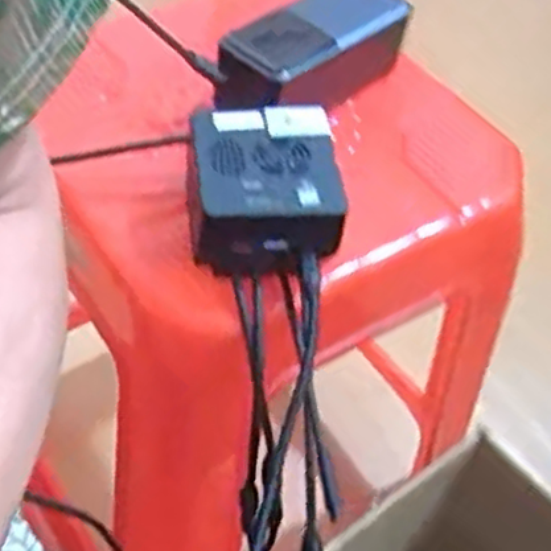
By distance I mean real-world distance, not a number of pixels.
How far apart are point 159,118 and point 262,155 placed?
0.107m

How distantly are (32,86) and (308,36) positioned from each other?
27.9 centimetres

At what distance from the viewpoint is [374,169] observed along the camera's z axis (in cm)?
53.0

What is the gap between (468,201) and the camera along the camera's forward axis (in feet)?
1.666

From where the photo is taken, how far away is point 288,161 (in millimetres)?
430

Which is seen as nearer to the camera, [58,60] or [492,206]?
[58,60]

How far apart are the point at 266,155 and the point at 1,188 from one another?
173mm

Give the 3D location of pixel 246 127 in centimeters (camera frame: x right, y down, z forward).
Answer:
(-1.6, -7.9, 44.8)

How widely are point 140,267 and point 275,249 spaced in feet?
0.238

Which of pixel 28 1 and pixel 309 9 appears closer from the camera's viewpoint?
pixel 28 1

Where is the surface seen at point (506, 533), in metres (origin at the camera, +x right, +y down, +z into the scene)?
(0.184, 0.205, 0.675)

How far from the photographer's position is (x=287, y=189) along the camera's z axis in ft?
1.364

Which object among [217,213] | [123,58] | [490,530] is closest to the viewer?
[217,213]

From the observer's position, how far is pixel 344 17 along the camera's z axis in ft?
1.652

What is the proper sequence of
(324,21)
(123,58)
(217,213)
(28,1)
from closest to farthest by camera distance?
(28,1)
(217,213)
(324,21)
(123,58)

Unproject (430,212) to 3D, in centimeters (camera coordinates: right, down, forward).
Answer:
(9.2, -3.8, 50.7)

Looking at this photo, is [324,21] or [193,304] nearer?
[193,304]

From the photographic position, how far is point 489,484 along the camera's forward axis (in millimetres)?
672

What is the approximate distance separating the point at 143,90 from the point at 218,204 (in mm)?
160

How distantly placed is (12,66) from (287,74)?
256 mm

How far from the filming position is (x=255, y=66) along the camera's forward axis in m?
0.481

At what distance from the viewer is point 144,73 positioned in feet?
1.814

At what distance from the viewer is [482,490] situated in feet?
2.220
